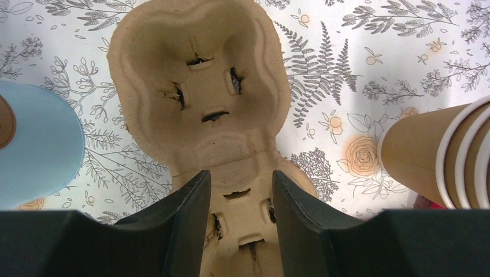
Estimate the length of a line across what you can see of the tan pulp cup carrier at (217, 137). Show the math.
Physical size ≈ 8.8 cm
Opposite edges: (148, 154), (284, 121)
Apparent size = √((284 - 148)² + (154 - 121)²) = 140 px
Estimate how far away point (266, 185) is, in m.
0.20
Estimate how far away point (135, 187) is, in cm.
23.3
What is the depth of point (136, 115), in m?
0.15
